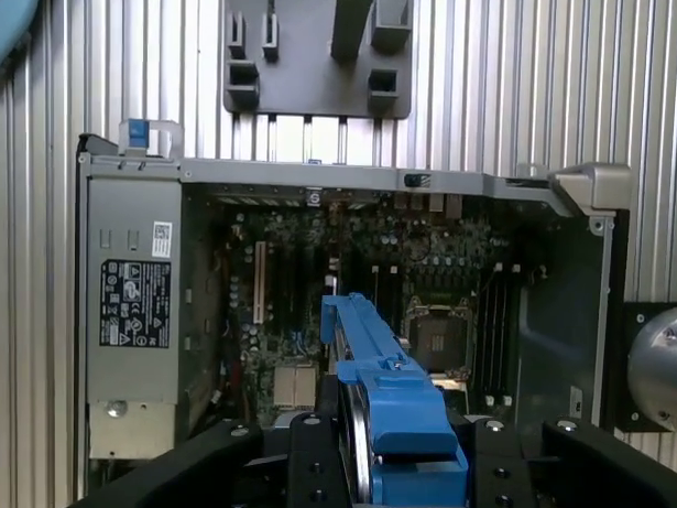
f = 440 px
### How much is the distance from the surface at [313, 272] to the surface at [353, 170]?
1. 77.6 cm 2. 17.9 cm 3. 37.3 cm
2.

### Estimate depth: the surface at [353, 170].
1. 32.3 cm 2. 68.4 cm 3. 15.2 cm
1.

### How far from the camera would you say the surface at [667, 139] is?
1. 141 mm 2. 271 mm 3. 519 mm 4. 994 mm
3.

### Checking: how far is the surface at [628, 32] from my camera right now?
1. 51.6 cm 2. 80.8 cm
1.

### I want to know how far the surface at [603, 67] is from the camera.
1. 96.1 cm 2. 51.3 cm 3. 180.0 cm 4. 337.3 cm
2.

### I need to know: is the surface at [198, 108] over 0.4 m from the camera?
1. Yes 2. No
1.

